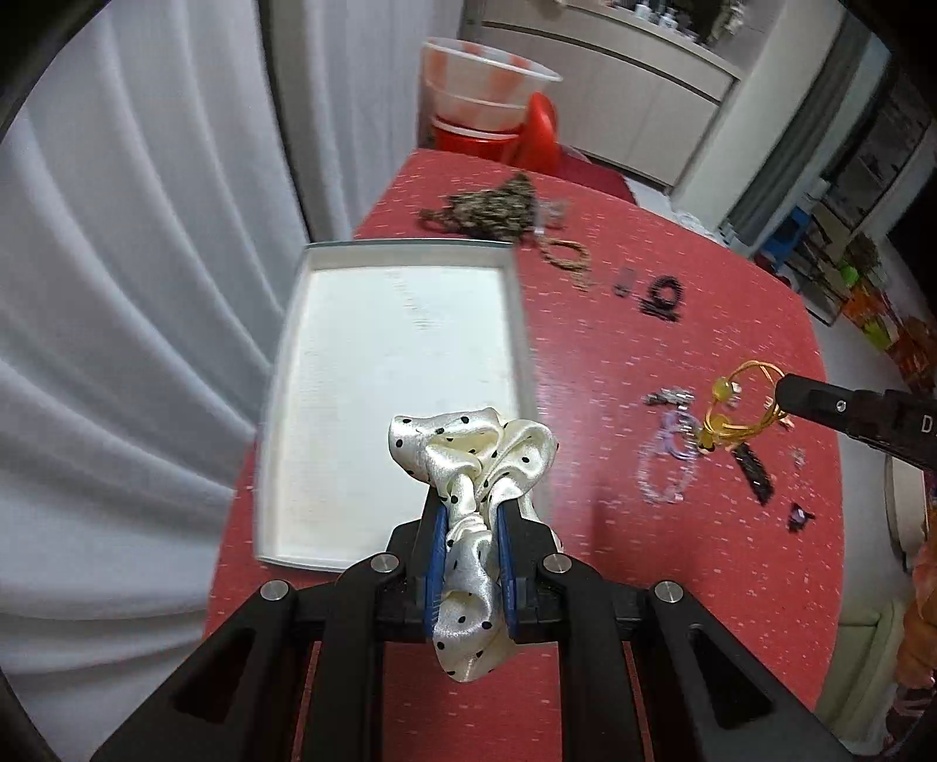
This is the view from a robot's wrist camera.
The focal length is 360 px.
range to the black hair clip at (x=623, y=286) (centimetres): 38
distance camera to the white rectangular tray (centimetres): 32
